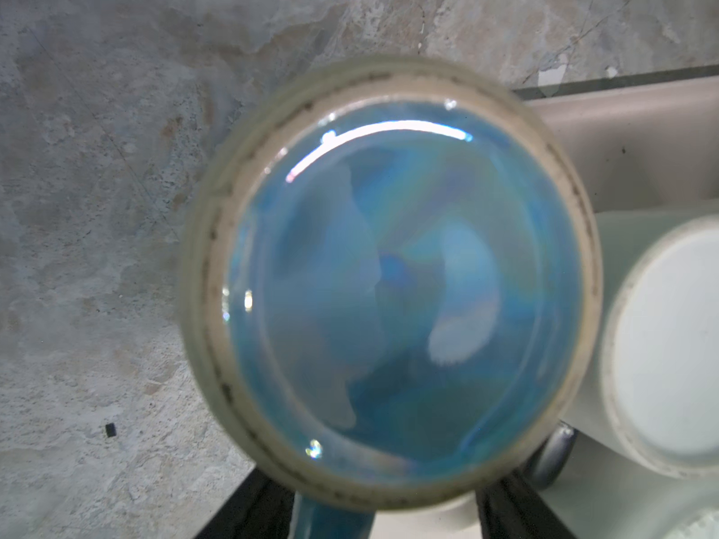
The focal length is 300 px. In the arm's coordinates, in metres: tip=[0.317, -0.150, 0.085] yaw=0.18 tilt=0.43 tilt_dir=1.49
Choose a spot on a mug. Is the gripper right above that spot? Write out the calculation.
Mug: at (690, 391)
Where the gripper would land: (363, 366)
Gap right in the image ≈ 0.081 m
Gap up in the image ≈ 0.022 m (as if seen from straight overhead; perspective puts the point's pixel below the landing spot)
Image right, in the arm's axes = (cos(yaw), sin(yaw)) = (cos(0.18), sin(0.18)) = (0.984, 0.179)
Image up, in the arm's axes = (-sin(yaw), cos(yaw)) = (-0.179, 0.984)
Move = gap right * image right + gap up * image up = 0.081 * (0.984, 0.179) + 0.022 * (-0.179, 0.984) = (0.076, 0.036) m
Goal = tip + move = (0.317, -0.150) + (0.076, 0.036) = (0.393, -0.114) m
Distance to move = sqrt(0.076^2 + 0.036^2) = 0.084 m
Lined up (within 0.02 m)? 0.084 >= 0.02, so no
